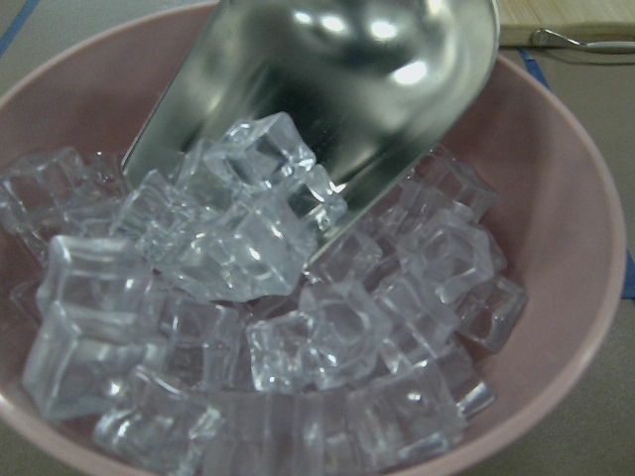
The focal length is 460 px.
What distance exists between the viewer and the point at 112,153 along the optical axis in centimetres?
19.4

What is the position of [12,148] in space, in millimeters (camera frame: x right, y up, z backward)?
(-103, 31, -156)

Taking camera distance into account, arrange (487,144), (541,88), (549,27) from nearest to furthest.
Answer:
(541,88) → (487,144) → (549,27)

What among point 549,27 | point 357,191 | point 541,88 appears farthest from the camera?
point 549,27

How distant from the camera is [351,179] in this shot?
158 mm

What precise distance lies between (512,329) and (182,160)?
13.5 centimetres

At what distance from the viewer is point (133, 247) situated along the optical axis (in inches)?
5.26

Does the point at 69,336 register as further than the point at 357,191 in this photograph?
No

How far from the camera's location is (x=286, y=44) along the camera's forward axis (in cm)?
16.6

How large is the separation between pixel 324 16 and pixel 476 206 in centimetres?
9.6

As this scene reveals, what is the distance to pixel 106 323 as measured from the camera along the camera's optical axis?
0.111m

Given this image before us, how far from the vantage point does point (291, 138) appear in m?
0.151

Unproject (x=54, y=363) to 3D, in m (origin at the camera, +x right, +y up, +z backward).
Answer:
(-0.057, -0.027, -0.100)

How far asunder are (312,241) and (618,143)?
25.8cm

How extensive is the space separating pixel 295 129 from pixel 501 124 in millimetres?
96

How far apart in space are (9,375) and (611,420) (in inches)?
8.81

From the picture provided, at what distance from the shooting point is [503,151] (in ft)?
0.651

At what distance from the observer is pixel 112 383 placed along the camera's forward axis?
10.4 cm

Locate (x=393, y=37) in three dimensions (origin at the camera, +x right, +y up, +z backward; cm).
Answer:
(2.9, 7.8, -17.6)

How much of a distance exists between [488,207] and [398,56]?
7.3 cm

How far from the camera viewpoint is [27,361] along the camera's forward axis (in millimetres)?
105

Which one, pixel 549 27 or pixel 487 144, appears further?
pixel 549 27

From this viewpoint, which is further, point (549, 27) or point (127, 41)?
point (549, 27)
